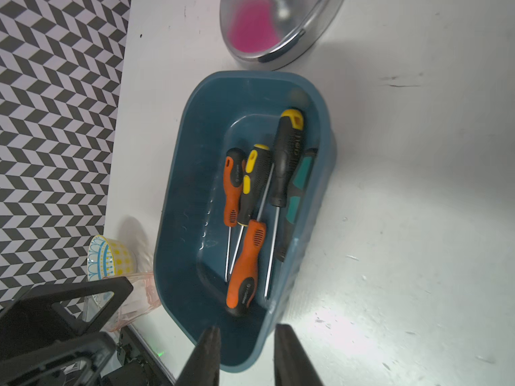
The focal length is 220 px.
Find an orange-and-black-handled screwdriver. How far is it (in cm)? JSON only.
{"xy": [234, 161], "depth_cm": 24.7}
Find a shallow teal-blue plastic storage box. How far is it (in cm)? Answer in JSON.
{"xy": [237, 103], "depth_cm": 24.6}
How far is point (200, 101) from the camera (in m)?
0.243
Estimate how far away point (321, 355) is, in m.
0.213
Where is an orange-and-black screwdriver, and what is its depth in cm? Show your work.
Pixel: (241, 290)
Opposite edges: (239, 314), (263, 145)
Size in the image = √((263 − 239)² + (314 − 145)²) = 171 px
True size ≈ 16.8 cm
Depth = focal length × true size ÷ size in the image = 220 × 16.8 ÷ 171 = 21.6 cm
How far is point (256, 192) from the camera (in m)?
0.241
